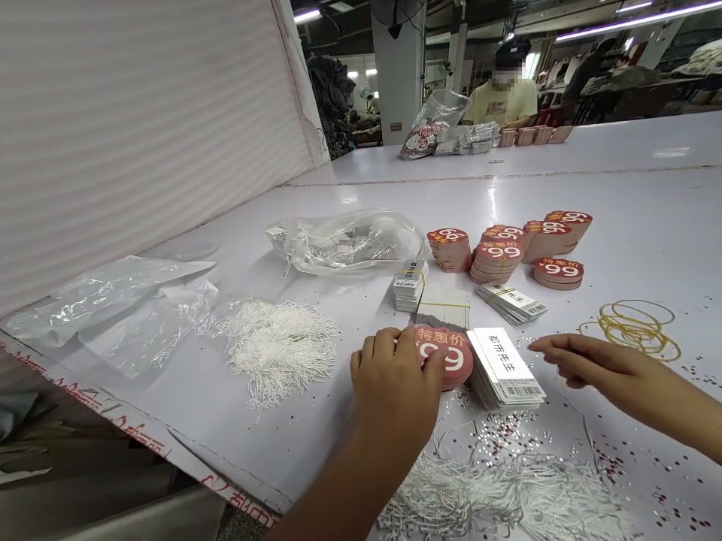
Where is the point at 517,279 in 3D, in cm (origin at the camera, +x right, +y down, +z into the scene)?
(28.4, 2.2, 44.0)

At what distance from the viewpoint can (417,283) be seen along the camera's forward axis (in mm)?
367

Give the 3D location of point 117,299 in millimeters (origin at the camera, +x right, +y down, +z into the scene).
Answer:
(-478, 77, 440)

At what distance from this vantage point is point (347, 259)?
0.47 m

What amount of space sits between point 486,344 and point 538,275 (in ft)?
0.81

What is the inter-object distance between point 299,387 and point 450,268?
1.215 ft

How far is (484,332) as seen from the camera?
10.99 inches

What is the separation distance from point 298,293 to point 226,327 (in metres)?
0.15

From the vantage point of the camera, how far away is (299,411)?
11.42 inches

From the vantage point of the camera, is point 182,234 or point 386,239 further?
point 182,234

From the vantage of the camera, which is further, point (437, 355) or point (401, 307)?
point (401, 307)

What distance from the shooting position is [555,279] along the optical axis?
1.317 feet

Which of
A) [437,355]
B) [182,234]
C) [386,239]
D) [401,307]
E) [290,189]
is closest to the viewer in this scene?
[437,355]

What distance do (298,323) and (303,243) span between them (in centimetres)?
17.9

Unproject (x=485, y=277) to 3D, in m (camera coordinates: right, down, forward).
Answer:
(0.208, 0.016, 0.403)

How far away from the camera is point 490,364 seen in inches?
9.81

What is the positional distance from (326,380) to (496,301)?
29.8cm

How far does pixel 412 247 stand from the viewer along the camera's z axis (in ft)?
1.72

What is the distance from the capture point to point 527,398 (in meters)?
0.22

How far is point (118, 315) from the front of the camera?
473mm

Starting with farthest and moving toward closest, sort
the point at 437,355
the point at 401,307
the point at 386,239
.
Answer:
the point at 386,239
the point at 401,307
the point at 437,355

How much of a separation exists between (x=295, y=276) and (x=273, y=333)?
0.21 meters
